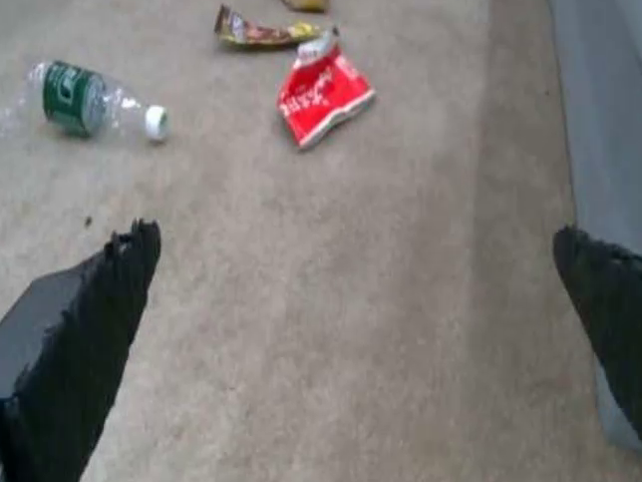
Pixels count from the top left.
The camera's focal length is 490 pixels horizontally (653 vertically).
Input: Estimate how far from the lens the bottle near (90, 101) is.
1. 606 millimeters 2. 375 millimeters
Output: 1
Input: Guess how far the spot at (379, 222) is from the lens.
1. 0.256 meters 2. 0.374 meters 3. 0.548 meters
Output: 3
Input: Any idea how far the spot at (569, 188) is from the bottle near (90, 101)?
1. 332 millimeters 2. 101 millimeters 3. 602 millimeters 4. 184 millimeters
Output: 3
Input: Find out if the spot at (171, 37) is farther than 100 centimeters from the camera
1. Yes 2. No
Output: 2
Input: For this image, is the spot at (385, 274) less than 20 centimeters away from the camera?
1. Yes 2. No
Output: 2
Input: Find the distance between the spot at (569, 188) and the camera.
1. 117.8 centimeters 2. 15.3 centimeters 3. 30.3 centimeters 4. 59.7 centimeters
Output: 4
